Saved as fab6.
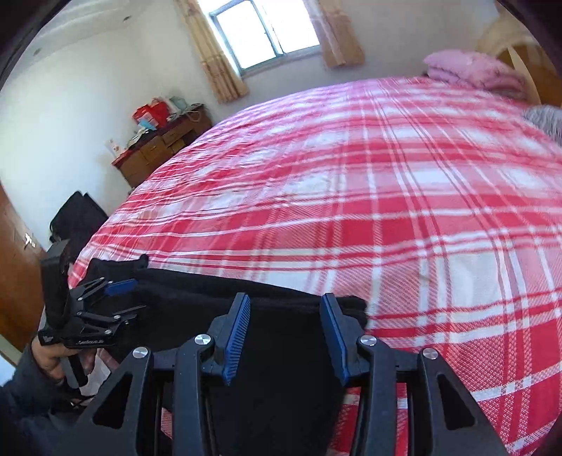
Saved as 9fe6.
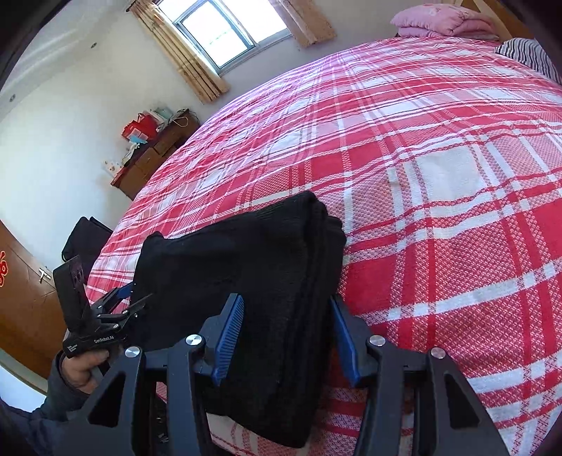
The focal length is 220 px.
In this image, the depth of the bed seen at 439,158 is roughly 0.111 m.
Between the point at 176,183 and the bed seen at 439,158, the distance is 0.555 m.
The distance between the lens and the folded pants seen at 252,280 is 0.128 m.
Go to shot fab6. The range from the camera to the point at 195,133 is 2.167 m.
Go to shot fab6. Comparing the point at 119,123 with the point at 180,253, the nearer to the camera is the point at 180,253.
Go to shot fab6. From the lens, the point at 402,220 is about 0.185 m away.
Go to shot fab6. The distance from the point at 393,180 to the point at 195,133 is 2.552 m.
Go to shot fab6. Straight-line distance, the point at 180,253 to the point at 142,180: 2.093 m.
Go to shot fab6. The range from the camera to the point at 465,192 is 0.175 m.
